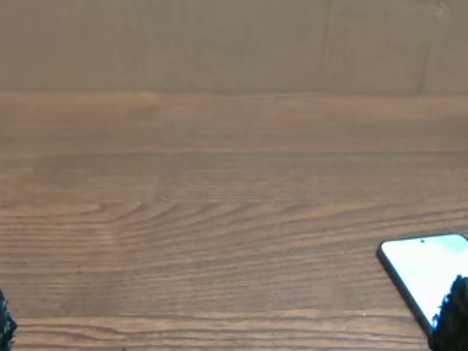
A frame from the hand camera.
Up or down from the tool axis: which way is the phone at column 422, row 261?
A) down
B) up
A
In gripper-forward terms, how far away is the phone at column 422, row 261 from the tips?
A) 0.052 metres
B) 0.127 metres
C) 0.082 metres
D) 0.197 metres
D
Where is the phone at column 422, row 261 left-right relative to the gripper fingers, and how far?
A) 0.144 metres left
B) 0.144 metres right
B
